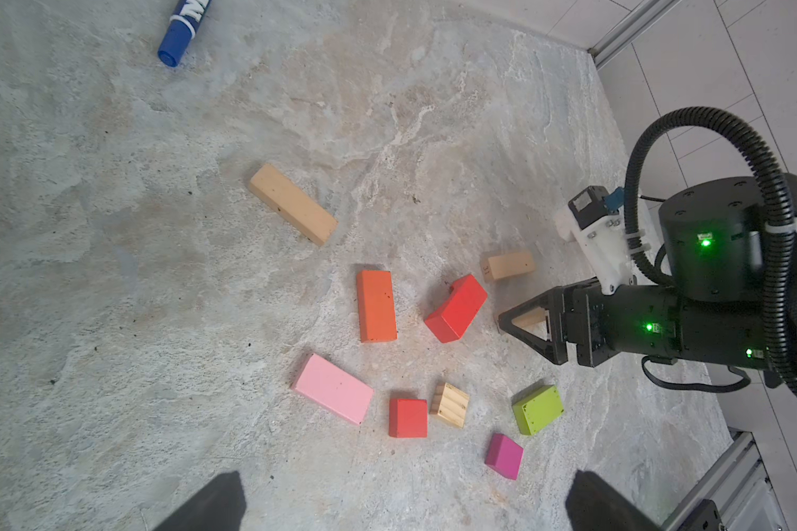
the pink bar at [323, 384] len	6 cm
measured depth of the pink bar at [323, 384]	28 cm
